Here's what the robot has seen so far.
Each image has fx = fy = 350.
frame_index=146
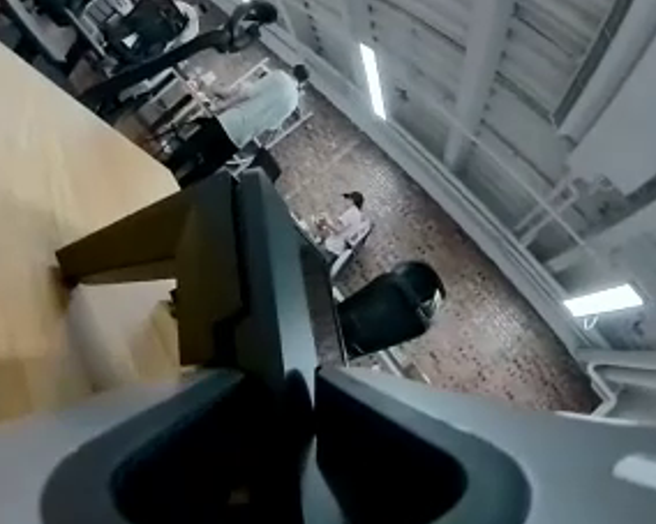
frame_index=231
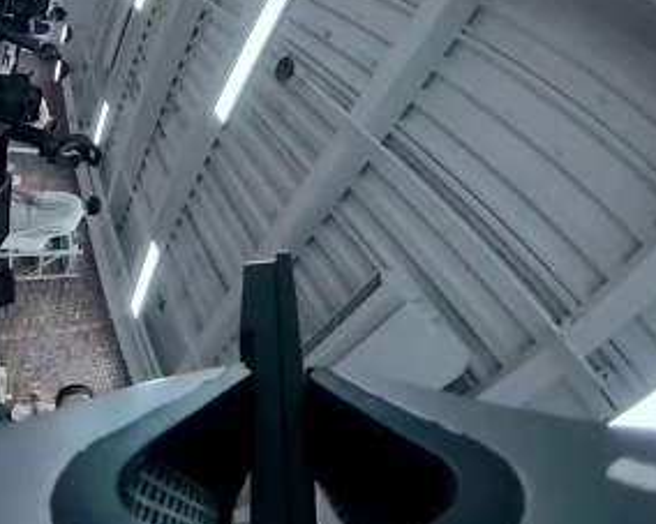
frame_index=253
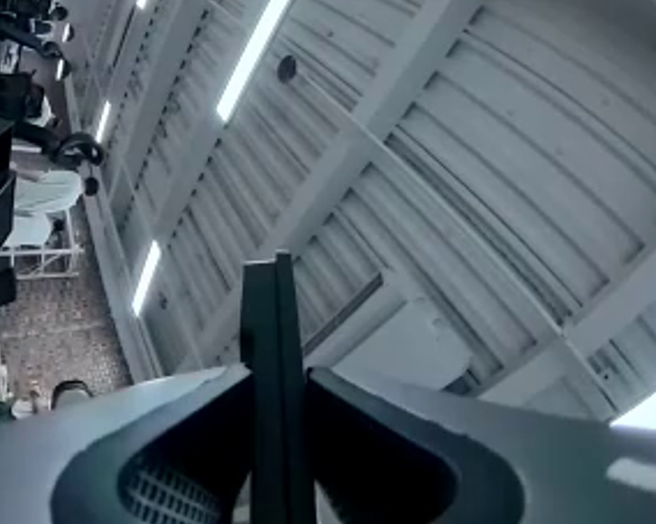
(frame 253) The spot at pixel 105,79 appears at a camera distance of 4.42 m.
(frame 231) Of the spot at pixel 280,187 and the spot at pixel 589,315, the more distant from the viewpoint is the spot at pixel 280,187.
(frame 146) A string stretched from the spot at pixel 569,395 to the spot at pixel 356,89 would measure 4.54 m.
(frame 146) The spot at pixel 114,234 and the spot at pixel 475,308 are 4.18 m apart.
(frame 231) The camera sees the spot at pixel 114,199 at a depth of 4.55 m.
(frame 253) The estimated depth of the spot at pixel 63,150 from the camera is 0.90 m.
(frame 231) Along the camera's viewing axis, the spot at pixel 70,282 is 3.97 m out.
